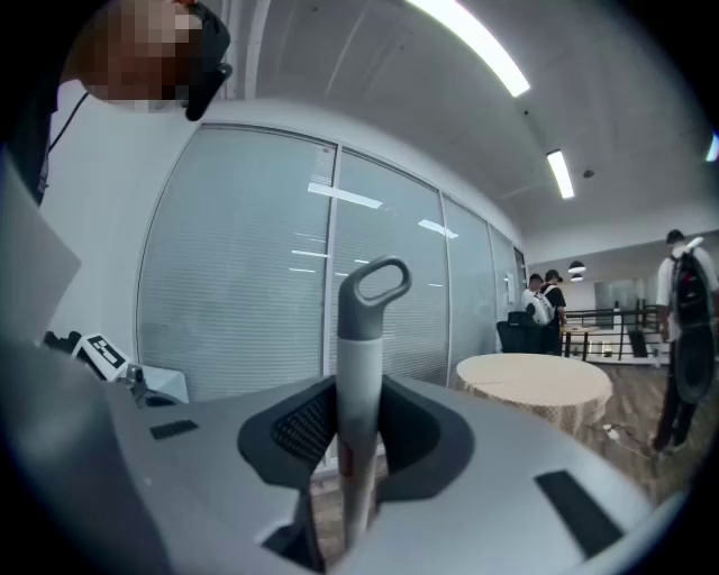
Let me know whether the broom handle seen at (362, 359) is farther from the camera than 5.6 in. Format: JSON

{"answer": false}

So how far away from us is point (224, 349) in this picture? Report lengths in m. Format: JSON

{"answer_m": 0.696}

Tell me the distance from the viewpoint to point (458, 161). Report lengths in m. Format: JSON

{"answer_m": 1.971}

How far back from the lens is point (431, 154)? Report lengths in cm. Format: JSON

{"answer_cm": 167.2}

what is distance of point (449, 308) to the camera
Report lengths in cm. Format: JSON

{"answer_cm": 154.7}

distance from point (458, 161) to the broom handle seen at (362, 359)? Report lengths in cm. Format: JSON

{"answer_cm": 306.8}

